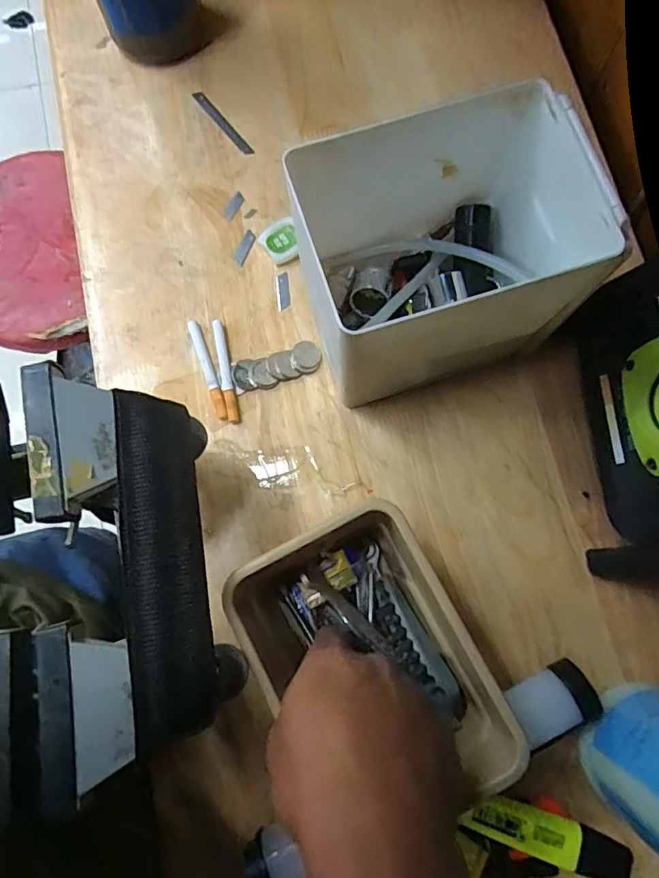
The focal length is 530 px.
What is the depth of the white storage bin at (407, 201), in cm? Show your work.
Edge pixels: (308, 299), (618, 197)
Real size ≈ 21.4 cm
Size in the image = √((618 - 308)² + (299 - 197)²) = 326 px
Depth = focal length × real size / size in the image = 530 × 21.4 / 326 = 34.8 cm
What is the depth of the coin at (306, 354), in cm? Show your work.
Edge pixels: (291, 356), (321, 356)
Real size ≈ 2.3 cm
Size in the image = 321 - 291 = 30 px
Depth = focal length × real size / size in the image = 530 × 2.3 / 30 = 40.6 cm
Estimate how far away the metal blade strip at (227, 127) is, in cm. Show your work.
Edge pixels: (195, 92), (250, 155)
Real size ≈ 7.4 cm
Size in the image = √((250 - 195)² + (155 - 92)²) = 84 px
Depth = focal length × real size / size in the image = 530 × 7.4 / 84 = 46.7 cm
